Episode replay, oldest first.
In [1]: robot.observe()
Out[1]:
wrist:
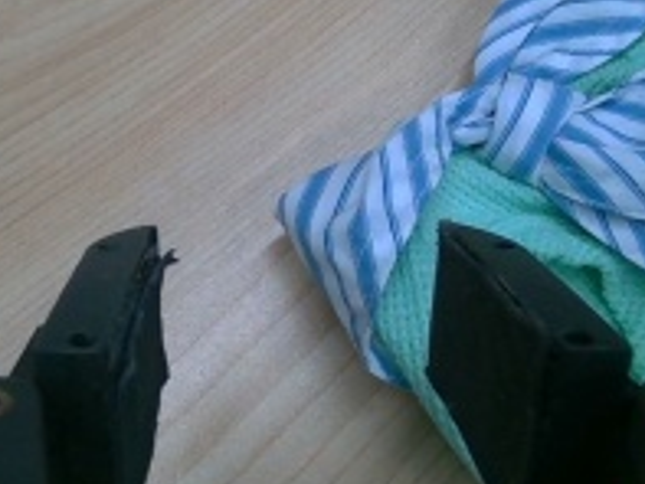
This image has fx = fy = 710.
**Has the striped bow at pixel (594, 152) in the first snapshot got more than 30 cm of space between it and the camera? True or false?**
False.

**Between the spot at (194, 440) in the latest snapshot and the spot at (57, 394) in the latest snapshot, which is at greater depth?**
spot at (194, 440) in the latest snapshot

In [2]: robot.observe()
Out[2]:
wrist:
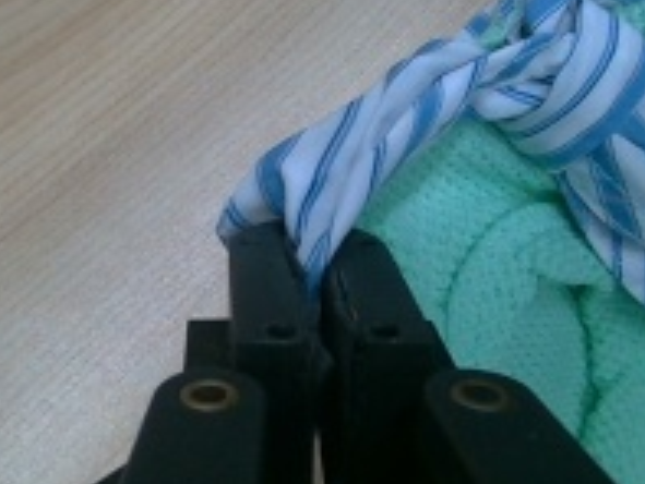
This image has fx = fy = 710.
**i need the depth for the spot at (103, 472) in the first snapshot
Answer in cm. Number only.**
7.2

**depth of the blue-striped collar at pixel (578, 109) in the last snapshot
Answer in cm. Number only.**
10.0

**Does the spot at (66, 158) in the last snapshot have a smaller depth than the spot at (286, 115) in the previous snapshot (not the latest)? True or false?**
True.

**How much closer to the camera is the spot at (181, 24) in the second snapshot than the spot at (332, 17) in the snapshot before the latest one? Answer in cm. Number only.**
3.3

